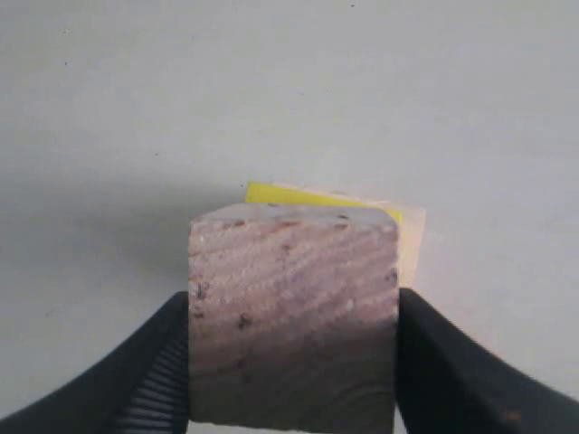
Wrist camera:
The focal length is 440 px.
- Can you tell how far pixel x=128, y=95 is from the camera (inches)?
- around 14 inches
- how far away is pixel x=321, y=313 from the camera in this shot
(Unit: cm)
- around 9 centimetres
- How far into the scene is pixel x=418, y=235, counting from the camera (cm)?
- around 28 centimetres
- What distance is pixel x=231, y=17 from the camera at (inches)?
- around 13 inches
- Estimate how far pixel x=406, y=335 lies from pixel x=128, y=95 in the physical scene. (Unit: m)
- around 0.33 metres
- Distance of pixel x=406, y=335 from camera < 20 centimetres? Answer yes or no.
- yes
